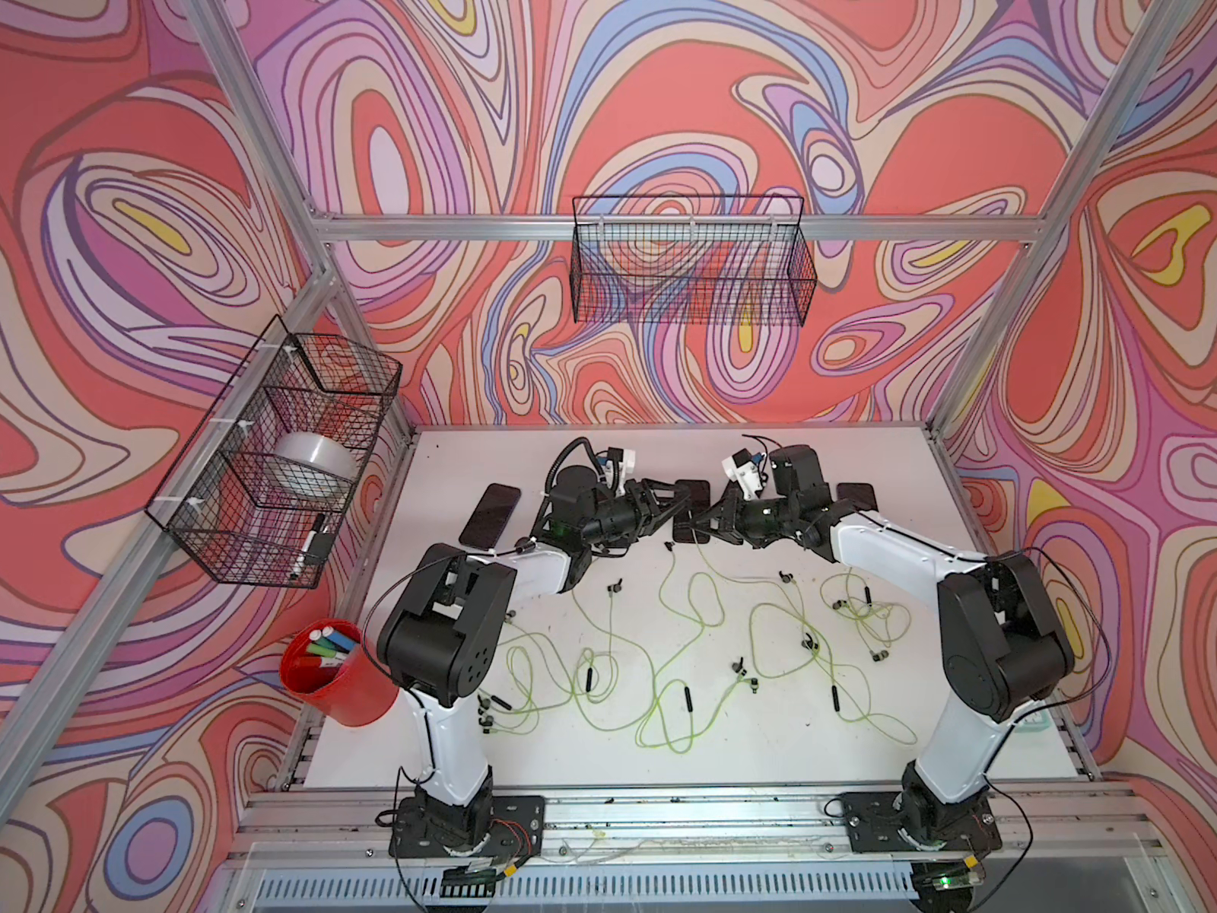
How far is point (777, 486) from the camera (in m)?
0.777
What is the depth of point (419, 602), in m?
0.530
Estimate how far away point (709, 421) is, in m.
1.264
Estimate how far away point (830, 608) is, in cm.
95.9
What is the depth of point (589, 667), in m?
0.892
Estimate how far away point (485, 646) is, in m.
0.524
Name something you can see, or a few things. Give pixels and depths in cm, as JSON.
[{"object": "far left black phone", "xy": [487, 521], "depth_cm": 104.5}]
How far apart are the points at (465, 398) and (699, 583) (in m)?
0.646
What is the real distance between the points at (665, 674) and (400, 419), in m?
0.787
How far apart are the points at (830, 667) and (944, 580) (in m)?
0.421
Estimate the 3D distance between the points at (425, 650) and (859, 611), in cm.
71.0
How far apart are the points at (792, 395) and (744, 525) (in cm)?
49.3
